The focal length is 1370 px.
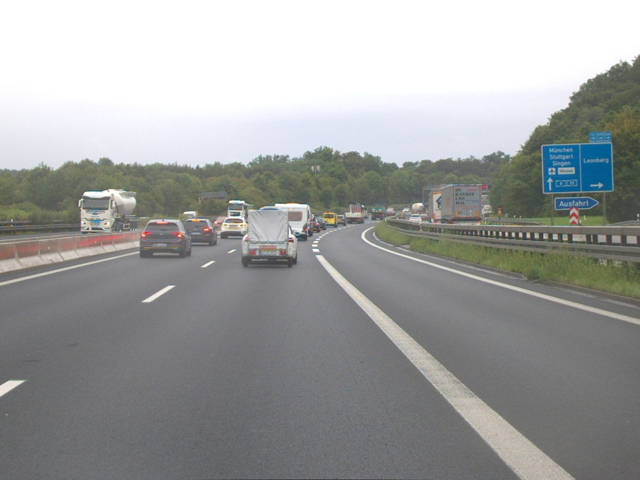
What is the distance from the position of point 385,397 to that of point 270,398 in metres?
1.02

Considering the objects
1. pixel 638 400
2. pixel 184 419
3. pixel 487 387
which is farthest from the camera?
pixel 487 387

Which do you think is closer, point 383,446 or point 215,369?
point 383,446

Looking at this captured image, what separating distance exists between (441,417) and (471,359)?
4.57 m

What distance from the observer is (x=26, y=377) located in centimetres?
1298

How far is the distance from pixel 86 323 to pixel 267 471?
38.0 feet

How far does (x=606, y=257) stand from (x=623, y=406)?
20465 mm

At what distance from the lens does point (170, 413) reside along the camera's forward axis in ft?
35.4

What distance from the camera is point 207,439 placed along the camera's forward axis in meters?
9.43

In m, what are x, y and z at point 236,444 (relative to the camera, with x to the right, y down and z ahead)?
(-0.56, 1.37, 9.22)

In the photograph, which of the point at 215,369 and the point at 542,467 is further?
the point at 215,369

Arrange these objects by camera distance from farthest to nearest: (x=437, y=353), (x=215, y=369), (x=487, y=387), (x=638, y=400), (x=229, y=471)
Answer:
(x=437, y=353), (x=215, y=369), (x=487, y=387), (x=638, y=400), (x=229, y=471)

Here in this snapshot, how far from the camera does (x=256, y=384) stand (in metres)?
12.5

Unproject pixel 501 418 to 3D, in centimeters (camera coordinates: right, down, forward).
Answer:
(140, 136, 1055)

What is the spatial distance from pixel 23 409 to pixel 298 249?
102ft

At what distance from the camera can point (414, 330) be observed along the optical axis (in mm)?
18890

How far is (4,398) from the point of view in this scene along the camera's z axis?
11581 millimetres

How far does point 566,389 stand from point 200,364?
3.91 m

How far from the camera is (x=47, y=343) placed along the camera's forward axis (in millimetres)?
16604

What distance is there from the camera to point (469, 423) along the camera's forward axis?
10.2 m

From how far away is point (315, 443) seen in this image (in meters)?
9.32

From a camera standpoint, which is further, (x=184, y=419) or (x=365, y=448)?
(x=184, y=419)

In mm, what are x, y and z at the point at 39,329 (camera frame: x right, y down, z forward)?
(-3803, 1212, 18543)
